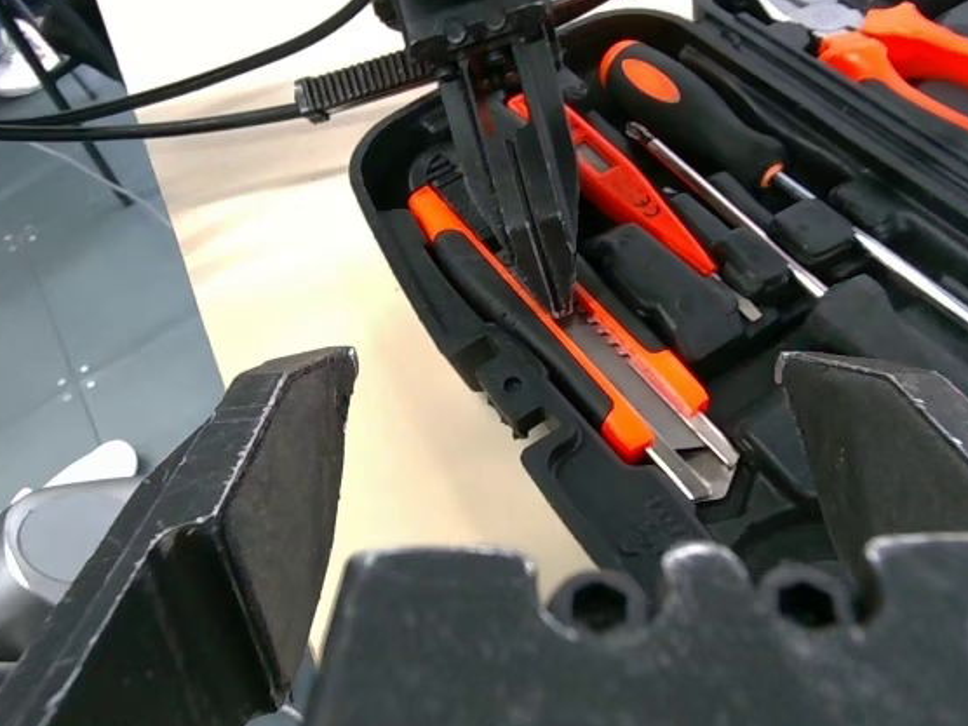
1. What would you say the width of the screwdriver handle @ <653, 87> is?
Roughly 2.4 cm.
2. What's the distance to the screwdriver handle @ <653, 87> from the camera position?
Roughly 24.2 cm.
